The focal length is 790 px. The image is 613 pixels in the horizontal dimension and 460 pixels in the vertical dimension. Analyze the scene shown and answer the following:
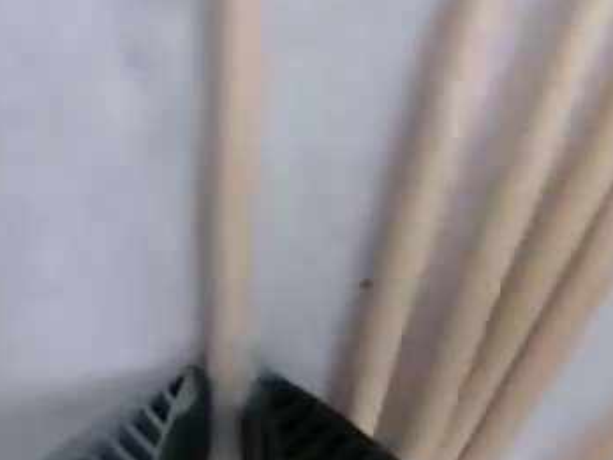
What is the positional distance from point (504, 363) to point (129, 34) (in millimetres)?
71

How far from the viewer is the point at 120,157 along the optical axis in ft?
0.348

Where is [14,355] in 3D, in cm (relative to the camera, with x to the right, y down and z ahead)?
(-4.3, 1.9, 11.6)

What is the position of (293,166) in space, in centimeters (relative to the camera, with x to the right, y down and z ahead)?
(-0.2, -0.9, 10.8)

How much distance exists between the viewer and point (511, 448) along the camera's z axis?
125 millimetres

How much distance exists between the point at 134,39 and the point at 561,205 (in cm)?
6.2

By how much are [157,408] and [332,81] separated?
5.3 centimetres

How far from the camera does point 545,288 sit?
116mm

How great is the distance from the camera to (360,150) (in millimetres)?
107

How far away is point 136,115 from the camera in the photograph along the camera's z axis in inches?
4.11

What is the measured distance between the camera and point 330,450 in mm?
106

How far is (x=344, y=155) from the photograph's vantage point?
0.108m

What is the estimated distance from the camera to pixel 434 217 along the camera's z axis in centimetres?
11.1

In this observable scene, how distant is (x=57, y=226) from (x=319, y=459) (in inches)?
1.89

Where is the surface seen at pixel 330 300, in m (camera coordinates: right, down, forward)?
(0.003, 0.010, 0.115)

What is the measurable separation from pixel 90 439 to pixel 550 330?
0.220 feet

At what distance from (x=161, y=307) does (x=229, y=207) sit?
19 mm

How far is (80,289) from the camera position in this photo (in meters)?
0.113
